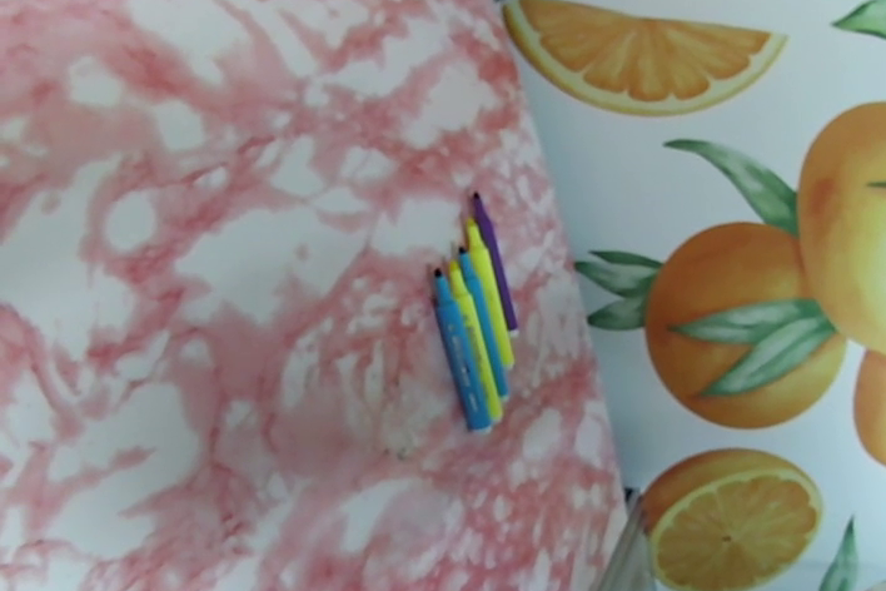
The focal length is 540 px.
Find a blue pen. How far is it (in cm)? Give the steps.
Pixel: (449, 321)
Opposite edges: (435, 272), (482, 430)
Apparent size = √((482 − 435)² + (430 − 272)²) = 165 px
Actual size ≈ 11.8 cm
Depth = focal length × actual size ÷ apparent size = 540 × 11.8 ÷ 165 = 38.6 cm
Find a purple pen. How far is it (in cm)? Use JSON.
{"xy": [481, 215], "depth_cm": 41.9}
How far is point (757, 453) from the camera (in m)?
0.640
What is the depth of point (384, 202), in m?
0.334
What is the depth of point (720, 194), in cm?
55.7
